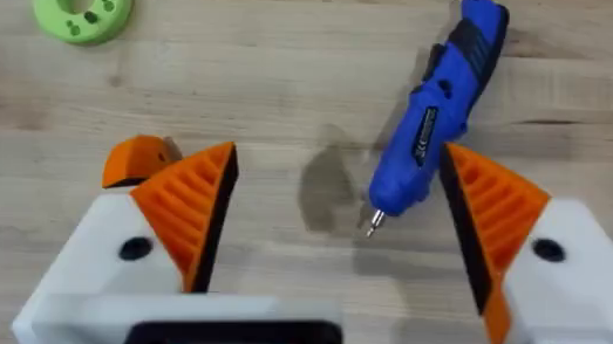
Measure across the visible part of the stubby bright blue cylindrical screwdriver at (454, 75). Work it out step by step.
Physical size ≈ 20.2 cm
Endpoints: (389, 215), (490, 0)
Size in the image = sqrt((490 - 389)^2 + (215 - 0)^2) = 238 px
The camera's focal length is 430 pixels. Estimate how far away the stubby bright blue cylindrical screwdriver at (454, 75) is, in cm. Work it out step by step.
Depth = focal length * physical size / size in the image = 430 * 20.2 / 238 = 36.5 cm
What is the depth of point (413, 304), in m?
0.39
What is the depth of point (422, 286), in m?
0.39
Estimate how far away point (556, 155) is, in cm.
38.8
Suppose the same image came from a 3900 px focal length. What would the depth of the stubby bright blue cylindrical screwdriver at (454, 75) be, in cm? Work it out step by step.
Depth = focal length * physical size / size in the image = 3900 * 20.2 / 238 = 331.0 cm
